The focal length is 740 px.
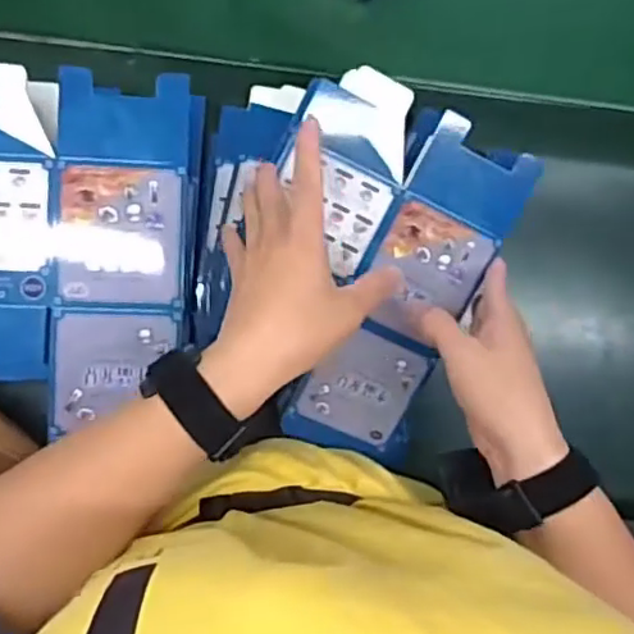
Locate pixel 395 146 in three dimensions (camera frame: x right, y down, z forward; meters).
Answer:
(0.050, -0.110, 0.473)

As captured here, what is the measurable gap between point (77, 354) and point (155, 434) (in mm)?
128

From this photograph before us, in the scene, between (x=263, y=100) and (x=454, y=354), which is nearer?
(x=454, y=354)

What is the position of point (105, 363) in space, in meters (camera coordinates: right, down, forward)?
(-0.132, 0.029, 0.457)

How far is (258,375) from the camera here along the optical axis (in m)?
0.37

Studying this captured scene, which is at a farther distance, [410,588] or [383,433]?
[383,433]

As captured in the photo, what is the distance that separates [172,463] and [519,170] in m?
0.29

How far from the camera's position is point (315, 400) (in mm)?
510

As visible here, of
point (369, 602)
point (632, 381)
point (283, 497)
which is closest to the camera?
point (369, 602)

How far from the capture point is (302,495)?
41.3cm

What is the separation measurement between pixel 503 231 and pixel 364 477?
18.9 cm

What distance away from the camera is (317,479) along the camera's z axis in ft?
1.39

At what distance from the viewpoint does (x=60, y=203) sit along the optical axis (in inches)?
17.47

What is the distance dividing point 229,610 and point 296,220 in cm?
21.5

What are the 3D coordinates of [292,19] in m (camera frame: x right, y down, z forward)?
(-0.019, -0.237, 0.577)

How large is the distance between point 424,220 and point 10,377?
28.0cm

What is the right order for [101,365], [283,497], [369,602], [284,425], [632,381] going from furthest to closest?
1. [632,381]
2. [284,425]
3. [101,365]
4. [283,497]
5. [369,602]

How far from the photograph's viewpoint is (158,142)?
1.481ft

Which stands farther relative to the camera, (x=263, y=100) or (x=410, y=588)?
(x=263, y=100)

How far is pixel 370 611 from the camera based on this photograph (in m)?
0.25

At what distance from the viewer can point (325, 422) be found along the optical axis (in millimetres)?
516

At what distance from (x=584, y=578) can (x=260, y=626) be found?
0.749ft

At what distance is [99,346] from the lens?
0.46m
